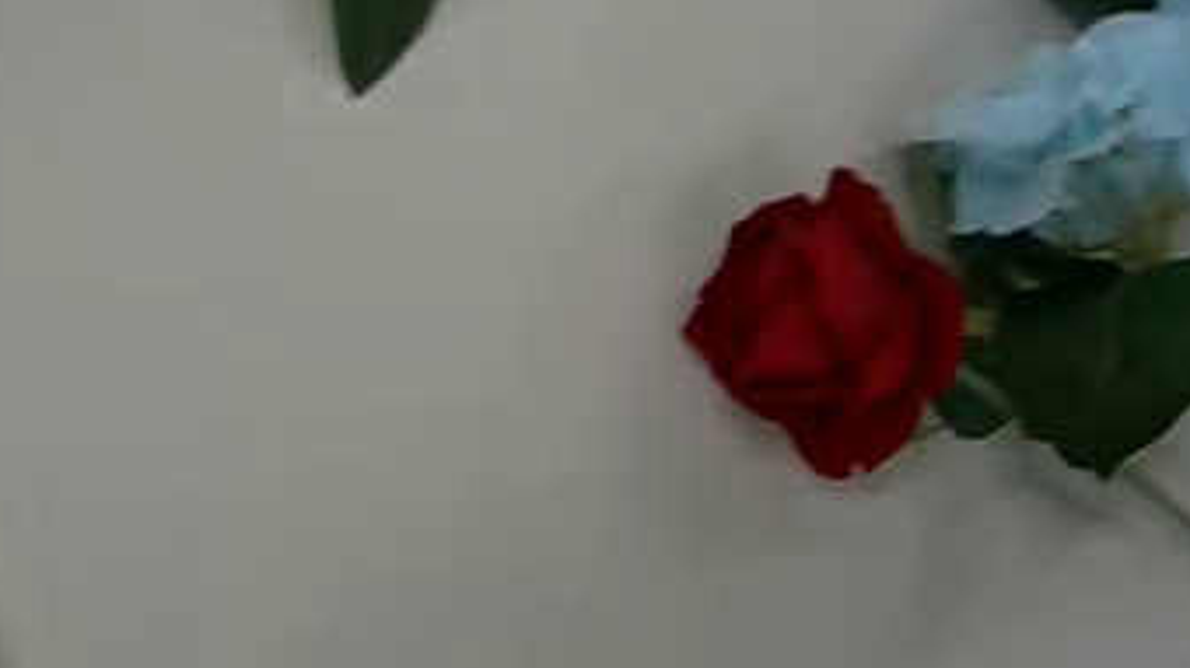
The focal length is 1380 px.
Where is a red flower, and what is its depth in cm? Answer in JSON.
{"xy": [834, 327], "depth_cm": 41.5}
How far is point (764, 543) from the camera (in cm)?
45.0
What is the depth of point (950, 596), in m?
0.465
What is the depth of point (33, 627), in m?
0.375
